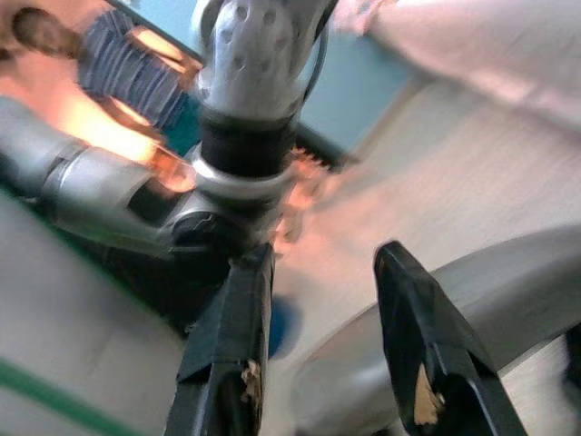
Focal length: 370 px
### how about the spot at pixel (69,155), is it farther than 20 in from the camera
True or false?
false

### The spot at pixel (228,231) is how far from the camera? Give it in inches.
The spot at pixel (228,231) sits about 8.8 in away.

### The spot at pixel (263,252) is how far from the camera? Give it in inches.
It's about 3.9 in away.

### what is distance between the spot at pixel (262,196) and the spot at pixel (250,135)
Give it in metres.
Roughly 0.038 m.

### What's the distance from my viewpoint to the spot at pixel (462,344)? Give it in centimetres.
It's roughly 6.7 cm from the lens.

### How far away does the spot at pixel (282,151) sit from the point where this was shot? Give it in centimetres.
Approximately 20.8 cm.

